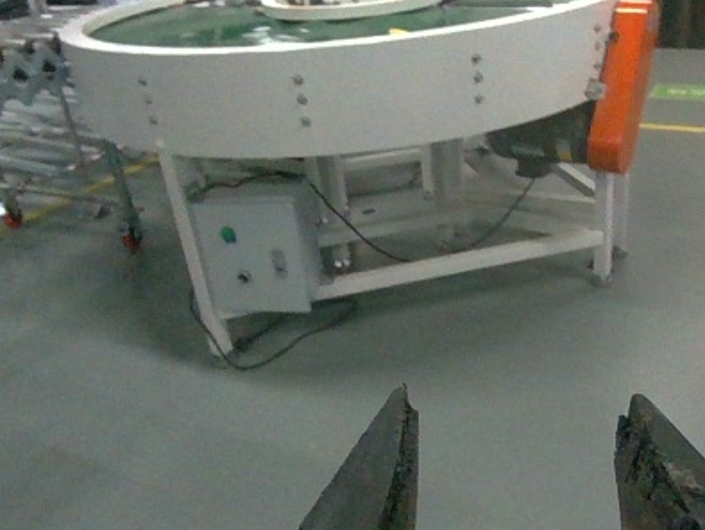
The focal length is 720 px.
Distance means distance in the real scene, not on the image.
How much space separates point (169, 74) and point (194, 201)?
31.4 cm

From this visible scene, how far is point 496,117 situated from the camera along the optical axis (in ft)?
5.199

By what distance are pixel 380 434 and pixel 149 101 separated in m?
1.683

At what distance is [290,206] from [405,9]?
2.354 ft

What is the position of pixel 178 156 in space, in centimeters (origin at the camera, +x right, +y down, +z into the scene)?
(-40.3, -25.4, 174.5)

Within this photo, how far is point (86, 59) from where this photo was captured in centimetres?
176.4

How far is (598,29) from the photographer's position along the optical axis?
1674 mm

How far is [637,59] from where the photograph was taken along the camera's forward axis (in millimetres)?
1680

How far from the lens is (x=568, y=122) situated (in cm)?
178.6

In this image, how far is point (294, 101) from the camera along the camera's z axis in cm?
153.1

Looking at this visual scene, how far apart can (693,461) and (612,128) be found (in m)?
1.777

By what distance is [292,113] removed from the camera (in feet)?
5.059

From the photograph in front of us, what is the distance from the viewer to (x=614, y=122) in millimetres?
1708

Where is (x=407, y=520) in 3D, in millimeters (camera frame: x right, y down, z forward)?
(7, 33, 93)

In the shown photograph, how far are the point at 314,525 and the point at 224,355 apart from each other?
6.401 ft

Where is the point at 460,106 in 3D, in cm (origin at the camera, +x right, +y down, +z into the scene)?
(23.6, -34.7, 155.1)

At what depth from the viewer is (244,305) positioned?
1.885 metres
